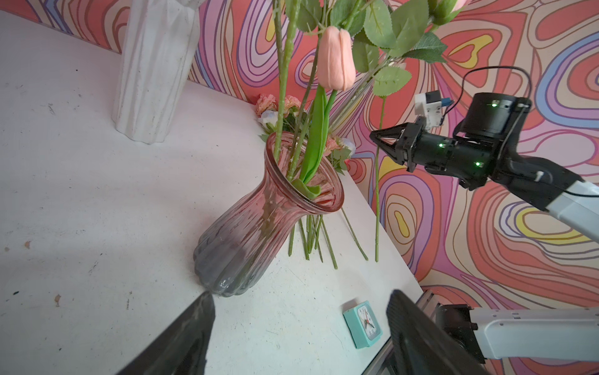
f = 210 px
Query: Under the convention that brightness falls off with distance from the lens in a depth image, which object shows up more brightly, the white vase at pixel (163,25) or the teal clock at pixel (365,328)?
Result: the white vase
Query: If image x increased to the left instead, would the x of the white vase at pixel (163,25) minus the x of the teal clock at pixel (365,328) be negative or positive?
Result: positive
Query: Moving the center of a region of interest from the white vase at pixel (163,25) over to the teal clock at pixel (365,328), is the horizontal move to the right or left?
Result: right
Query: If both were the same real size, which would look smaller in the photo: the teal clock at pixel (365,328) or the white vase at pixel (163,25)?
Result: the teal clock
